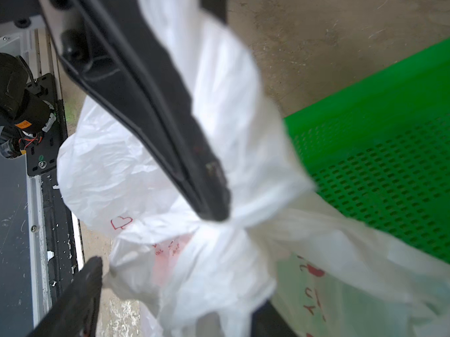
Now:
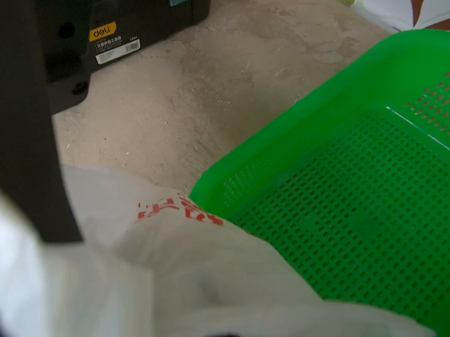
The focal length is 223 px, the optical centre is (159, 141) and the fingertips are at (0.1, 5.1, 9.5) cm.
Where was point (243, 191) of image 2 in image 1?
[306, 155]
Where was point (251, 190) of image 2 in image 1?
[314, 156]
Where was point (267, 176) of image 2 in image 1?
[335, 144]
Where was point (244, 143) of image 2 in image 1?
[312, 106]
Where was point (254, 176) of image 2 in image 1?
[322, 141]
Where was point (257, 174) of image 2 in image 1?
[325, 139]
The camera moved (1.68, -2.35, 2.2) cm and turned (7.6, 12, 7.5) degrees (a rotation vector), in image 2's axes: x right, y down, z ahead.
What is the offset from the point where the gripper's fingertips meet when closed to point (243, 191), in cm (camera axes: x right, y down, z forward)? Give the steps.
Same point in image 1: (306, 155)
Lens distortion: small, but non-square pixels can throw off triangulation
Depth ~ 27.7 cm
Right of the camera ~ 10.4 cm
Down from the camera ~ 5.8 cm
From the fingertips = (right, down, depth) - fingertips = (10.4, 5.8, 27.7) - (0.1, 5.1, 9.5) = (10.3, 0.7, 18.2) cm
If I closed now, would that point be between the fingertips? no
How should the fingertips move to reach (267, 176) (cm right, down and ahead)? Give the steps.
Same point in image 1: (335, 144)
Lens distortion: small, but non-square pixels can throw off triangulation
Depth ~ 28.8 cm
Right of the camera ~ 13.8 cm
Down from the camera ~ 4.2 cm
From the fingertips = (right, down, depth) - fingertips = (13.8, 4.2, 28.8) - (0.1, 5.1, 9.5) = (13.7, -0.9, 19.3) cm
If I closed now, would that point be between the fingertips? no
